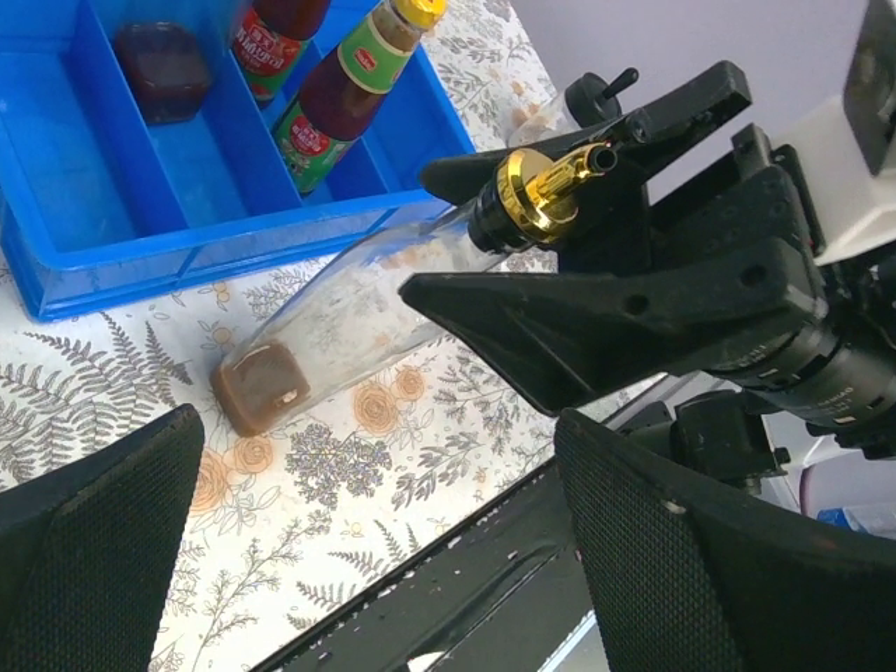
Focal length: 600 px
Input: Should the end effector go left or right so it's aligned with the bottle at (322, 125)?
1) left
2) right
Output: 1) left
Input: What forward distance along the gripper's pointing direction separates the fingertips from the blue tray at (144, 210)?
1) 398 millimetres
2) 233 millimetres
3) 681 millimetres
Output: 2) 233 millimetres
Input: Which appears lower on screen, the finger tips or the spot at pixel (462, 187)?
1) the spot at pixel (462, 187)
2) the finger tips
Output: 2) the finger tips
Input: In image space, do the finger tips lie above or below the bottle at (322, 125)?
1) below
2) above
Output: 1) below
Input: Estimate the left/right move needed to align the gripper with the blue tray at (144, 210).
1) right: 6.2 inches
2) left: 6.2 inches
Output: 2) left: 6.2 inches
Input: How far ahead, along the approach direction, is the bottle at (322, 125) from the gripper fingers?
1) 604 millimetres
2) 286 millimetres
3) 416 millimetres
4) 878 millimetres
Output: 2) 286 millimetres
